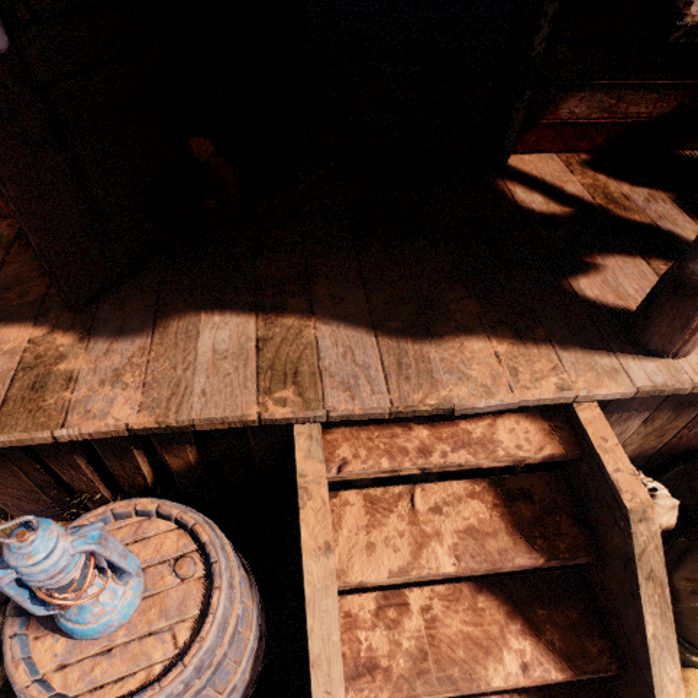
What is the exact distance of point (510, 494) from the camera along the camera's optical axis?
6.23 ft

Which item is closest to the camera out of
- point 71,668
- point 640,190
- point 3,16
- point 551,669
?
point 71,668

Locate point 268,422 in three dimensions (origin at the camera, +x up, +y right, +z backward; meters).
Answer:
(-0.28, -0.31, -1.73)

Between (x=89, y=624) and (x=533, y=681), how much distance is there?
1507 millimetres

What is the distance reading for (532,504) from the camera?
187cm

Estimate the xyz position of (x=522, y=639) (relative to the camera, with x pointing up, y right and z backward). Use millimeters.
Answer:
(-1108, 659, -1681)

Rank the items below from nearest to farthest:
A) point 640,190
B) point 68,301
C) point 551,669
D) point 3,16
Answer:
point 3,16, point 551,669, point 68,301, point 640,190

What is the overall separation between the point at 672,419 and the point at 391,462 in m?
1.51

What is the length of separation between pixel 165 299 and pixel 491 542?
1.74m

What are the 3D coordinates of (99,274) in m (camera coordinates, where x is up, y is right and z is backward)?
(0.32, -1.11, -2.07)

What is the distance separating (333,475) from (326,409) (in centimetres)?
26

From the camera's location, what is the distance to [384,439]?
184 centimetres

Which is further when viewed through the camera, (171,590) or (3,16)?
(3,16)

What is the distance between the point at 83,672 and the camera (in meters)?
1.13

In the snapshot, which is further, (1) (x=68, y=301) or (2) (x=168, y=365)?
(1) (x=68, y=301)

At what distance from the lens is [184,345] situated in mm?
1933

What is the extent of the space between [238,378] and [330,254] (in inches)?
36.1

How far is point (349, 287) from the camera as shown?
2.25 m

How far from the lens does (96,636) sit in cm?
116

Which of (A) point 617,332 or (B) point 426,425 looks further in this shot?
(A) point 617,332

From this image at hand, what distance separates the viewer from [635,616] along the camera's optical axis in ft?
5.16

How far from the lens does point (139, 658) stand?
116 cm

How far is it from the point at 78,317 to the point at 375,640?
182 centimetres
